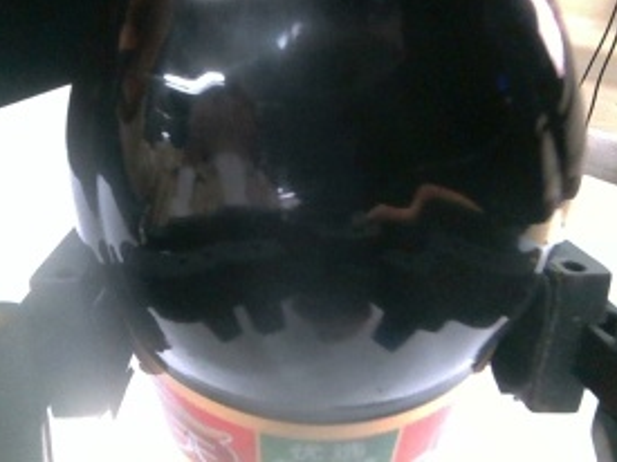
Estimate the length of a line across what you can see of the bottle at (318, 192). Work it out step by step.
True size: about 6.7 cm
Edges: (75, 192), (573, 192)
Apparent size = 573 - 75 = 498 px
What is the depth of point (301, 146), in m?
0.05
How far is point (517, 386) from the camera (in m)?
0.08
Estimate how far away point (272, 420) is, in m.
0.07
